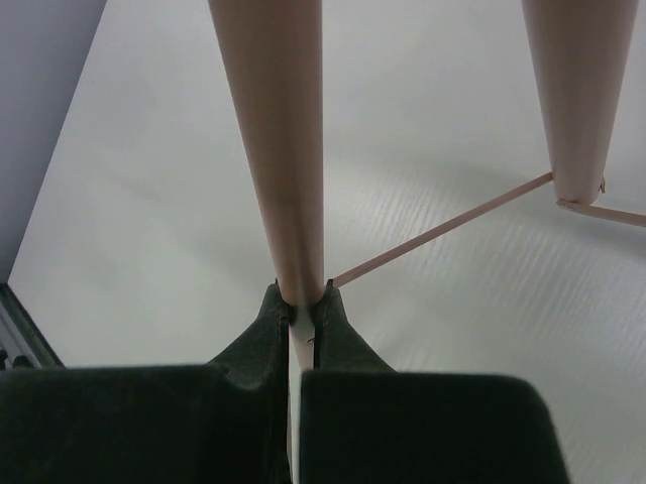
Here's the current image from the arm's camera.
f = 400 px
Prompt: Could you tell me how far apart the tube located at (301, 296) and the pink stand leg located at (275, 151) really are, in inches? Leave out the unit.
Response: 2.1

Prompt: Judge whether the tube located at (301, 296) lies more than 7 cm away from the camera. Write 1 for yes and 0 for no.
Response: 1

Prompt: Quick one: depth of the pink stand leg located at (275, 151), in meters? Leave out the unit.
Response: 0.080

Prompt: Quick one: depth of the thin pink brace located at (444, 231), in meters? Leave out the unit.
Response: 0.258

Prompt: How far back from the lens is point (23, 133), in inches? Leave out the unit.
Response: 24.1

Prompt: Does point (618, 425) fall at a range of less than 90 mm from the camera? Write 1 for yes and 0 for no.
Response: 0

